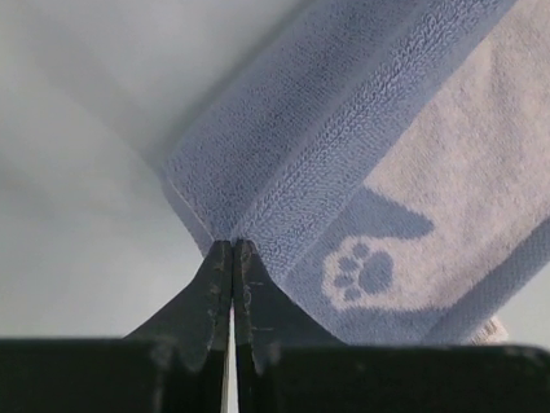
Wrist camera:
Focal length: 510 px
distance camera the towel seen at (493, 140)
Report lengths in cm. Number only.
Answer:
23.5
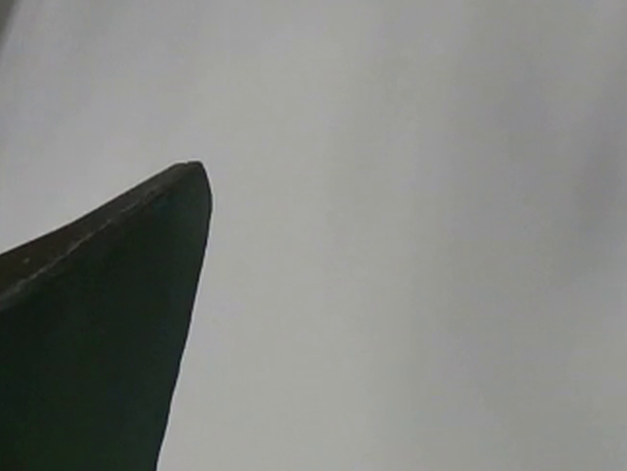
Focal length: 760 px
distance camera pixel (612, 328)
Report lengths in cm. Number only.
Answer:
39.3
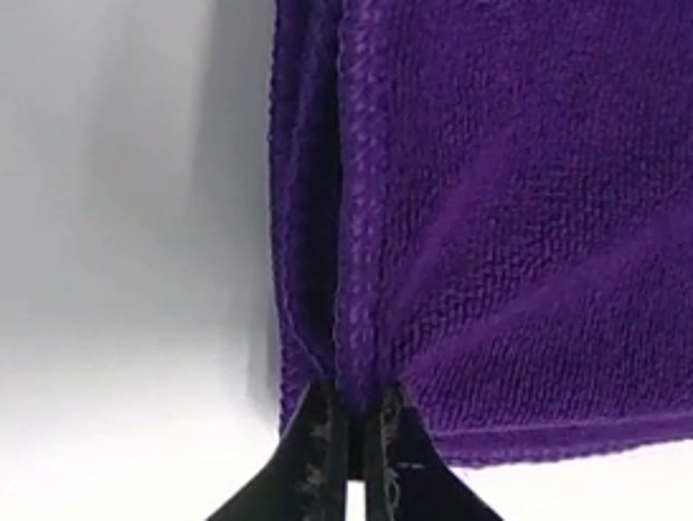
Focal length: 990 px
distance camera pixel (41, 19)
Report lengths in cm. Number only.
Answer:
13.3
